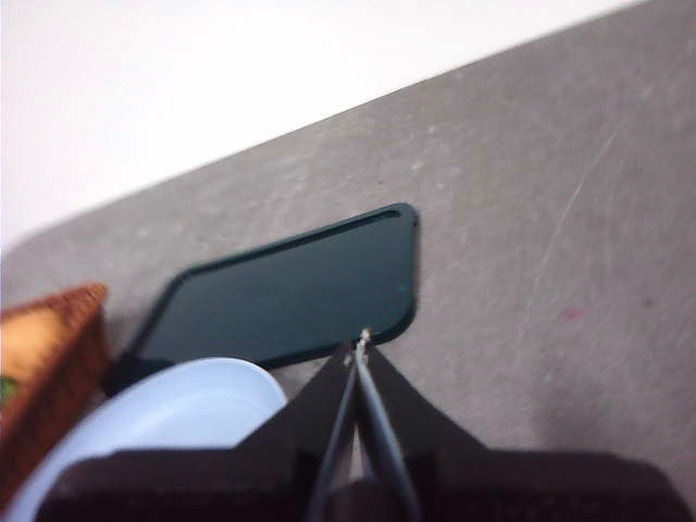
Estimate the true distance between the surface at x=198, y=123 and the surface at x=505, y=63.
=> 0.484 m
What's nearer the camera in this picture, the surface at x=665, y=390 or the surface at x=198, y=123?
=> The surface at x=665, y=390
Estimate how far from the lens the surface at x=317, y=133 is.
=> 0.733 m
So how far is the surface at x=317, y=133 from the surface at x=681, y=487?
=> 0.640 m
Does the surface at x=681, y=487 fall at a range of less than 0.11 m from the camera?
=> No
